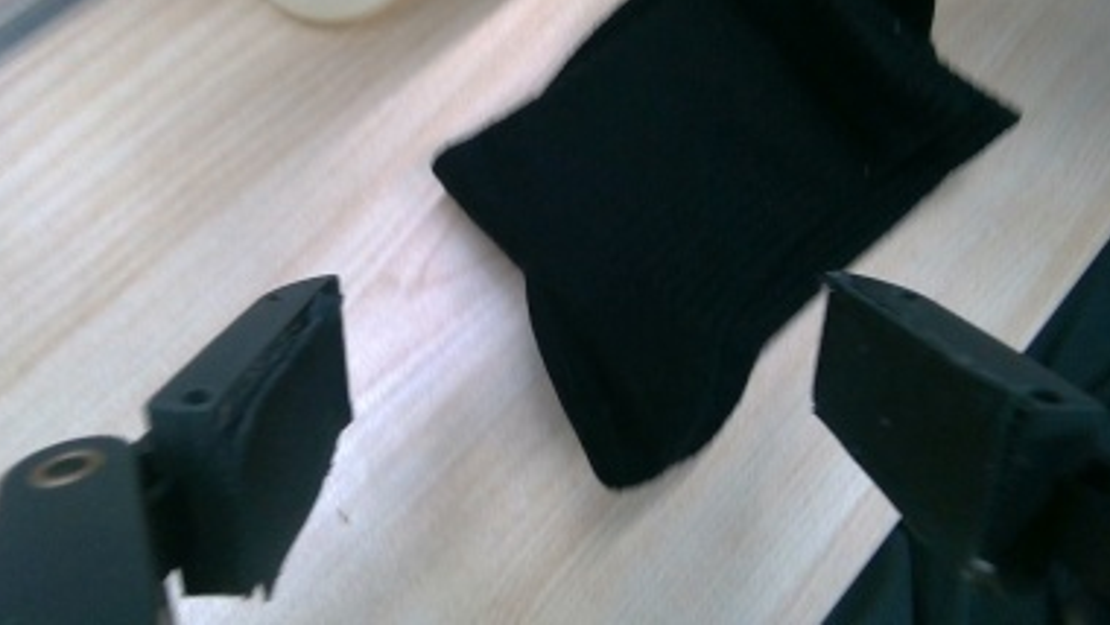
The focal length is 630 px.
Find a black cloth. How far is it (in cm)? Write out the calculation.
Location: (752, 121)
Endpoints: (597, 29), (814, 290)
Span in the image = √((814 - 597)² + (290 - 29)²) = 339 px
True span ≈ 9.6 cm
Distance = focal length × true span / span in the image = 630 × 9.6 / 339 = 17.8 cm
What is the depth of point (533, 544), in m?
0.15
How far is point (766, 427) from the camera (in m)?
0.16
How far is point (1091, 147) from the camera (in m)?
0.18
